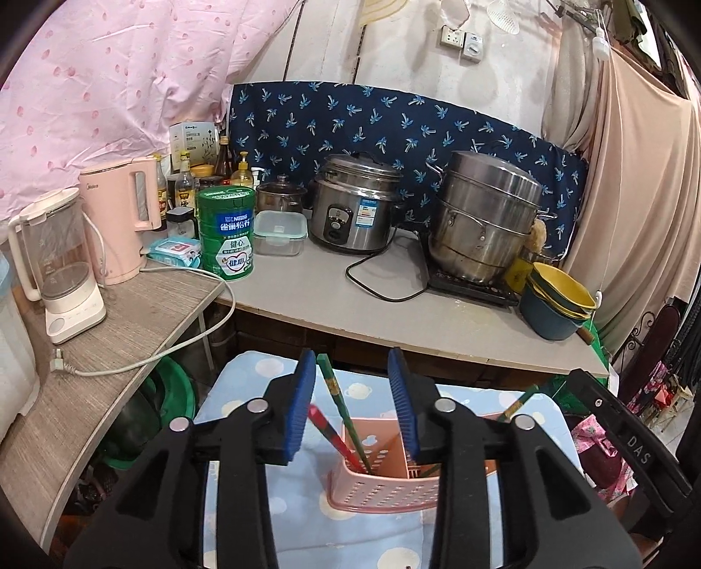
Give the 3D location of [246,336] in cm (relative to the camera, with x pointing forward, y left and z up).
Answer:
(71.2, 29.6, -14.8)

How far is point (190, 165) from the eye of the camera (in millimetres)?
751

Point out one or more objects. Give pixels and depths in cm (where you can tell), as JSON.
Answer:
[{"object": "blue dotted cloth", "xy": [246, 385], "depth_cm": 38.9}, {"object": "pink kettle", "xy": [121, 219]}, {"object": "rice cooker", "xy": [355, 215], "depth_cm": 69.1}, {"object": "green chopstick", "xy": [338, 403], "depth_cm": 20.3}, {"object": "grey counter", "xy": [394, 315], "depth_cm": 56.0}, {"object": "red chopstick", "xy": [327, 431]}]

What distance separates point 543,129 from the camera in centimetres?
78.3

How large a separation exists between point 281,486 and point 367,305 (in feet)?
1.311

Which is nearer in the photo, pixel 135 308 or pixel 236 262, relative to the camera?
pixel 135 308

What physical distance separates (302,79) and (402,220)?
0.716 metres

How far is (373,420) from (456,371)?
51.5cm

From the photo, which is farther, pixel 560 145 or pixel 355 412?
pixel 560 145

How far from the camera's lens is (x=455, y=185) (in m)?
0.602

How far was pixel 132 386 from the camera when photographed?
257 millimetres

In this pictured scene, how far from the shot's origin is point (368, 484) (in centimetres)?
18.9

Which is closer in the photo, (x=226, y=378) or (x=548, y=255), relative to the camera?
(x=226, y=378)

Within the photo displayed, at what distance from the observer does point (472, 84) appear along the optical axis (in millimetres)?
761

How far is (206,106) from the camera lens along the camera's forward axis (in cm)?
71.7

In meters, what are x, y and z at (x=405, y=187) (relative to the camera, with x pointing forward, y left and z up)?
(0.931, -0.200, 0.354)

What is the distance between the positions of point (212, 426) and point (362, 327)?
0.453 m

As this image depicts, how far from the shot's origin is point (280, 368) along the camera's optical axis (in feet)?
1.432
